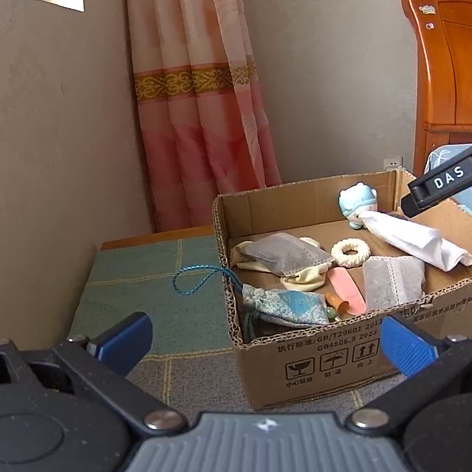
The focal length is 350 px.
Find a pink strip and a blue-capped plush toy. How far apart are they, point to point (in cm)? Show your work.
Pink strip: at (342, 283), depth ≈ 33.3 cm
Blue-capped plush toy: at (358, 197), depth ≈ 41.3 cm
Gap in the image plane ≈ 9.8 cm
Depth gap = 41.3 - 33.3 = 8.0 cm
Straight-line distance = sqrt(gap in the image plane^2 + depth gap^2) = sqrt(9.8^2 + 8.0^2) = 12.7 cm
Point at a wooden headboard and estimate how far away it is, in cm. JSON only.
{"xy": [468, 91], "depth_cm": 105.8}
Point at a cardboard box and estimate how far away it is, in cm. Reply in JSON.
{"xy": [471, 302], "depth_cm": 23.7}
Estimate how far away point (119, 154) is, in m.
0.639
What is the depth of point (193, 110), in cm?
77.7
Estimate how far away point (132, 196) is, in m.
0.699
